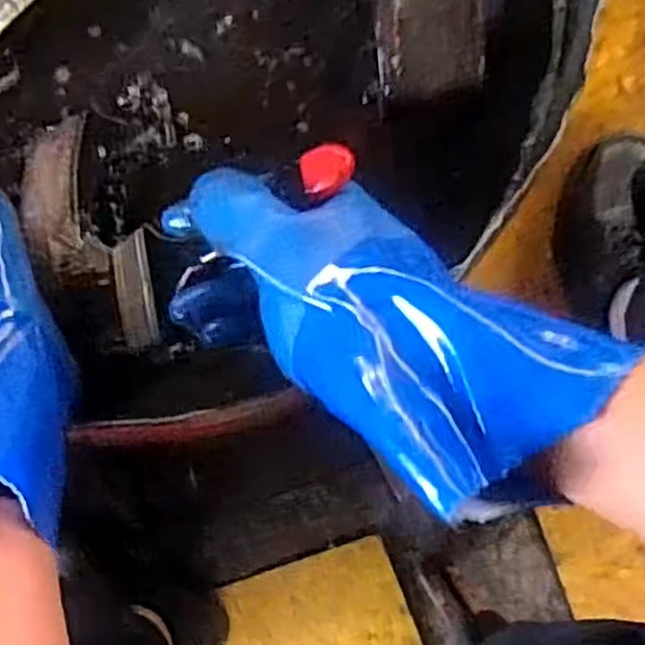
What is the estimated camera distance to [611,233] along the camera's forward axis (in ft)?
2.50

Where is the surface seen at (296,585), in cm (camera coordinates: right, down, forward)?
(-2.6, 27.8, 78.4)

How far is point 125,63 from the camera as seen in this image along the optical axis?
21.05 inches

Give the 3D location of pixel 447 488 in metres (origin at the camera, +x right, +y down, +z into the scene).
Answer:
(0.044, 0.061, 0.283)

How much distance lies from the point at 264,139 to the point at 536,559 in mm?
503

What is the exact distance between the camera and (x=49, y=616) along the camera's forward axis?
33.3 cm

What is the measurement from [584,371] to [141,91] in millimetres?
356

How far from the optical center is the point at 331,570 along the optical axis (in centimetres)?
78.5

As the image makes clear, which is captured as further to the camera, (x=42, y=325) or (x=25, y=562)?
(x=42, y=325)

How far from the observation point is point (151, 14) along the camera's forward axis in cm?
54.3

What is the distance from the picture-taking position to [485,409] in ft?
1.01

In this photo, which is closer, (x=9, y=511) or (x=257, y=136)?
(x=9, y=511)

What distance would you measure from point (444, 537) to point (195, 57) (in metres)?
0.50

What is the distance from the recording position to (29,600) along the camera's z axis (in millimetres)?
325

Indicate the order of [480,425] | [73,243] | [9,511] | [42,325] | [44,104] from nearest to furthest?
[480,425], [9,511], [42,325], [73,243], [44,104]

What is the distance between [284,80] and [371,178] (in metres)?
0.08

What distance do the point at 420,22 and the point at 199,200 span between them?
0.612 ft

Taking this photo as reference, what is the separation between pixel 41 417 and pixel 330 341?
15.6 cm

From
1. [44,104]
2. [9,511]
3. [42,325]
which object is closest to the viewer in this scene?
[9,511]

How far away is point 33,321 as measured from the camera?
0.40 metres

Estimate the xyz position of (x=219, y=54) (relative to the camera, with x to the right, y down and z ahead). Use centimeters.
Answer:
(-7.1, -17.0, 53.8)

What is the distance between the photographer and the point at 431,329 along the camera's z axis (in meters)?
0.32
